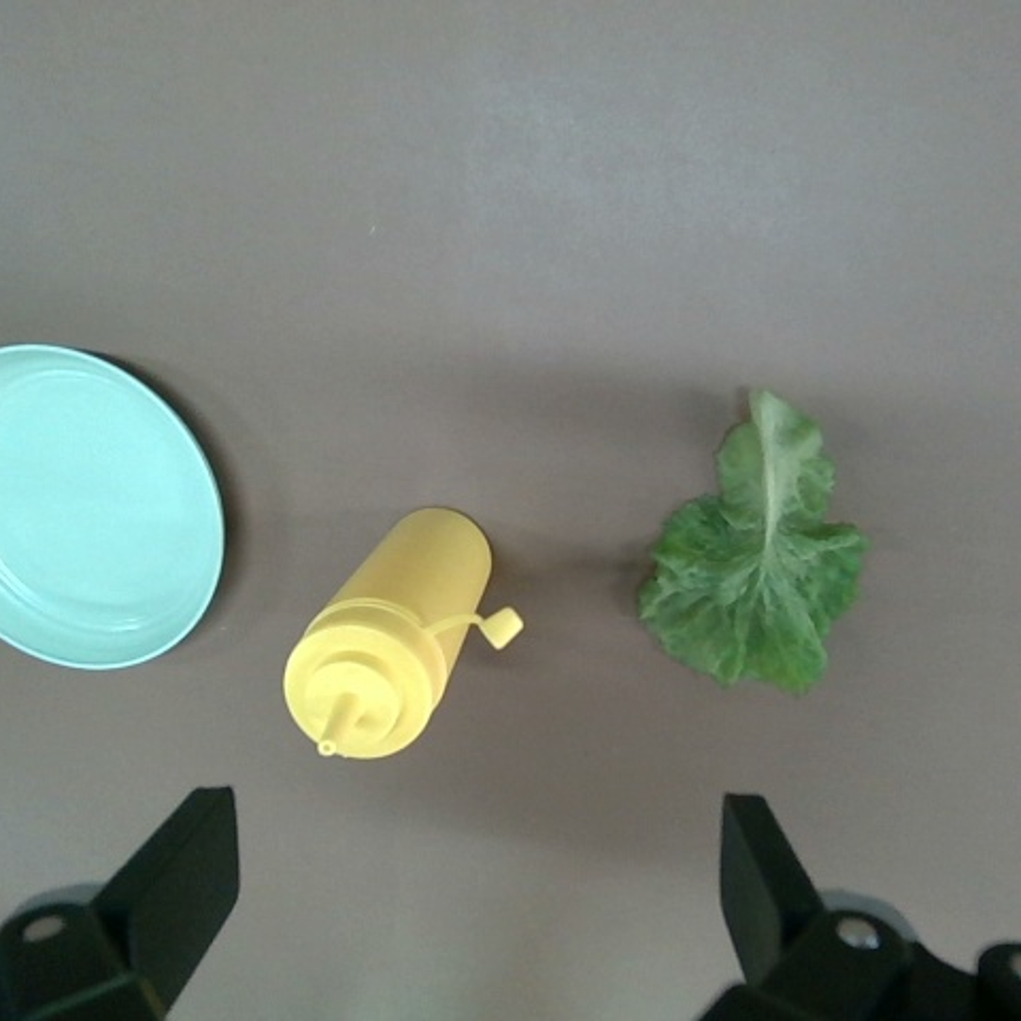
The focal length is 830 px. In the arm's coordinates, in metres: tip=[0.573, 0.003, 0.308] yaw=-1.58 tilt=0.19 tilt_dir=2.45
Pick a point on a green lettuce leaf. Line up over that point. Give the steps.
Green lettuce leaf: at (741, 600)
Spot straight below the gripper: (583, 476)
Error right in the image ≈ 0.089 m
Error up in the image ≈ -0.067 m
Image right, in the arm's axes = (cos(yaw), sin(yaw)) = (cos(-1.58), sin(-1.58)) = (-0.009, -1.000)
Image up, in the arm's axes = (-sin(yaw), cos(yaw)) = (1.000, -0.009)
Move = error right × image right + error up × image up = 0.089 × (-0.009, -1.000) + (-0.067) × (1.000, -0.009) = (-0.068, -0.088) m
Goal = tip + move = (0.573, 0.003) + (-0.068, -0.088) = (0.505, -0.085) m
Distance to move = √((-0.068)² + (-0.088)²) = 0.111 m
Lined up already (within 0.02 m)? 0.111 ≥ 0.02, so no
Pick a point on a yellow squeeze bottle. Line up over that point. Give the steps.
Yellow squeeze bottle: at (369, 671)
Spot straight below the gripper: (583, 476)
Error right in the image ≈ -0.073 m
Error up in the image ≈ -0.042 m
Image right, in the arm's axes = (cos(yaw), sin(yaw)) = (cos(-1.58), sin(-1.58)) = (-0.009, -1.000)
Image up, in the arm's axes = (-sin(yaw), cos(yaw)) = (1.000, -0.009)
Move = error right × image right + error up × image up = -0.073 × (-0.009, -1.000) + (-0.042) × (1.000, -0.009) = (-0.041, 0.073) m
Goal = tip + move = (0.573, 0.003) + (-0.041, 0.073) = (0.532, 0.076) m
Distance to move = √((-0.041)² + 0.073²) = 0.084 m
Lined up already (within 0.02 m)? 0.084 ≥ 0.02, so no
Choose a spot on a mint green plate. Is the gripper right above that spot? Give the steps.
Mint green plate: at (60, 490)
Spot straight below the gripper: (583, 476)
Error right in the image ≈ -0.318 m
Error up in the image ≈ -0.014 m
Image right, in the arm's axes = (cos(yaw), sin(yaw)) = (cos(-1.58), sin(-1.58)) = (-0.009, -1.000)
Image up, in the arm's axes = (-sin(yaw), cos(yaw)) = (1.000, -0.009)
Move = error right × image right + error up × image up = -0.318 × (-0.009, -1.000) + (-0.014) × (1.000, -0.009) = (-0.011, 0.318) m
Goal = tip + move = (0.573, 0.003) + (-0.011, 0.318) = (0.562, 0.321) m
Distance to move = √((-0.011)² + 0.318²) = 0.318 m
Lined up (within 0.02 m)? 0.318 ≥ 0.02, so no
